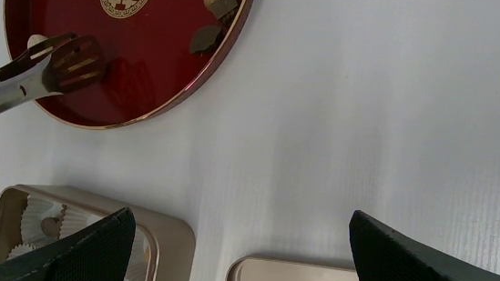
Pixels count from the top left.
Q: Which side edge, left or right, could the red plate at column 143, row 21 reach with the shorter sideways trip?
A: left
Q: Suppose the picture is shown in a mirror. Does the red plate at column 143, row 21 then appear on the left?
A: no
